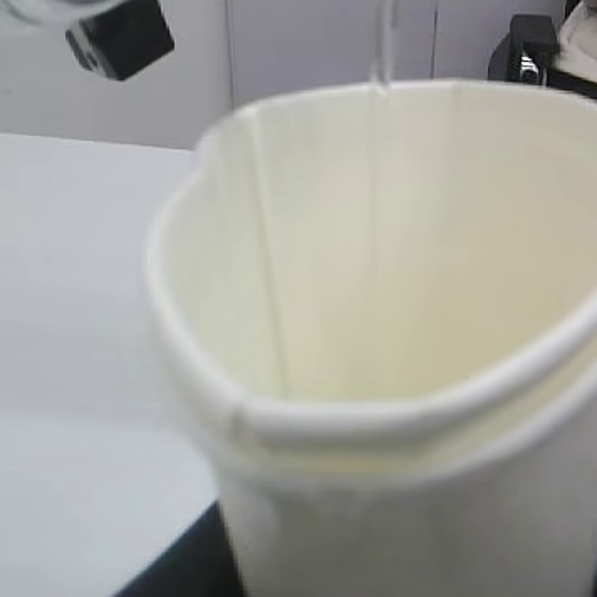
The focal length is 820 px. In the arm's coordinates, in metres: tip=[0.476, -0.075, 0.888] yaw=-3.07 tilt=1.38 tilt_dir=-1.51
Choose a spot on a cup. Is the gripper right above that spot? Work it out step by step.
Cup: at (416, 455)
Spot straight below the gripper: below the image
Error right in the image ≈ -0.005 m
Error up in the image ≈ -0.031 m (measured in the arm's xy plane; from this camera angle, the point appears above the landing spot)
Image right, in the arm's axes = (cos(yaw), sin(yaw)) = (cos(-3.07), sin(-3.07)) = (-0.997, -0.072)
Image up, in the arm's axes = (-sin(yaw), cos(yaw)) = (0.072, -0.997)
Move = error right × image right + error up × image up = -0.005 × (-0.997, -0.072) + (-0.031) × (0.072, -0.997) = (0.003, 0.031) m
Goal = tip + move = (0.476, -0.075) + (0.003, 0.031) = (0.479, -0.044) m
Distance to move = √(0.003² + 0.031²) = 0.031 m
Lined up (within 0.02 m)? 0.031 ≥ 0.02, so no
